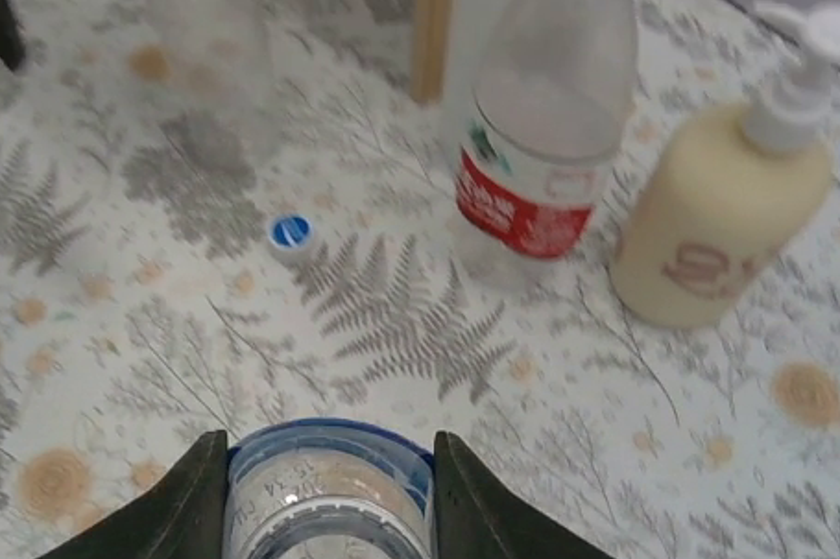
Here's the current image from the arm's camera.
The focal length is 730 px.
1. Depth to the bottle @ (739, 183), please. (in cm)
33.2cm.
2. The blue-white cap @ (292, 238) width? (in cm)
3.1cm.
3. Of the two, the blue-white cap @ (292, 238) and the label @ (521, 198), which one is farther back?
The blue-white cap.
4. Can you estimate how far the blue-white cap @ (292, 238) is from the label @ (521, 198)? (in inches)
5.9in.
